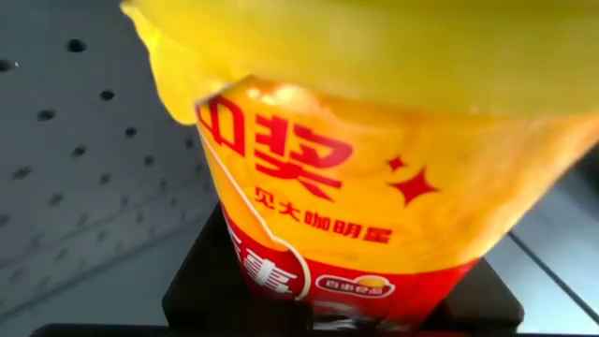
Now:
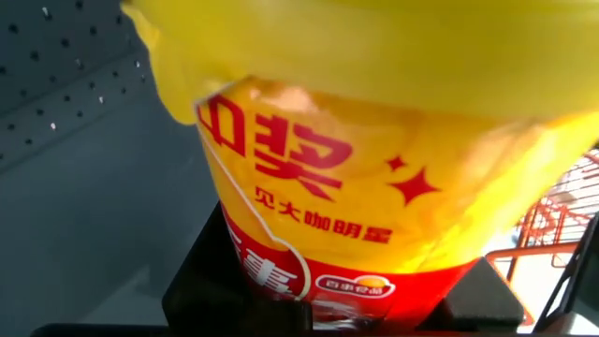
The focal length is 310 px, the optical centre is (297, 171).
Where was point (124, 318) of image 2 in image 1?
out of view
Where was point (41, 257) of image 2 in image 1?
out of view
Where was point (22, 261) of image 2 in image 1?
out of view
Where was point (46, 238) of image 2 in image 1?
out of view
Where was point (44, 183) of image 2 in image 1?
[124, 313]
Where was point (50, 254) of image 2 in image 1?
out of view
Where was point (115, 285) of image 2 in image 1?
out of view
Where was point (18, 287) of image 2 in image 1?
out of view
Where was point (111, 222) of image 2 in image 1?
out of view
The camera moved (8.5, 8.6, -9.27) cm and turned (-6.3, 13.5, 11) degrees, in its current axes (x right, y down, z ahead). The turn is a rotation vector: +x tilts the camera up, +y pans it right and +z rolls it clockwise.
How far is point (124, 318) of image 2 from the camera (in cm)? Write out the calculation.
In image 1: out of view, so can't triangulate
Depth ~ 23.7 cm
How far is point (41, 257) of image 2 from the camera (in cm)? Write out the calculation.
In image 1: out of view, so can't triangulate
Depth ~ 24.9 cm
